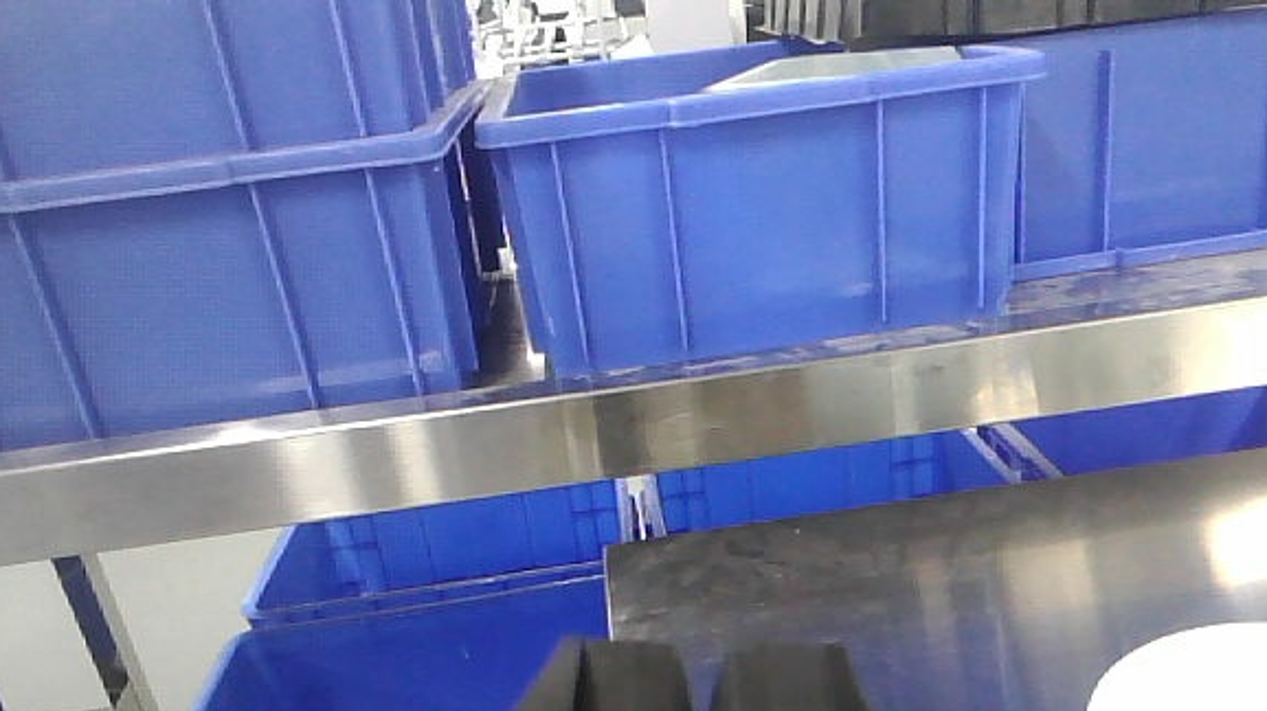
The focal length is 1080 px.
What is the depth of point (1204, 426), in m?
1.477
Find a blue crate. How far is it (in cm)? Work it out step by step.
Pixel: (686, 224)
Endpoints: (510, 228), (1016, 167)
Size in pixels = sqrt((1016 - 510)^2 + (228 - 167)^2) = 510 px
Physical size ≈ 31.8 cm
Distance = focal length * physical size / size in pixels = 1080 * 31.8 / 510 = 67.3 cm
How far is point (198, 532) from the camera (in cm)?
65.5
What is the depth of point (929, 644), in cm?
54.9
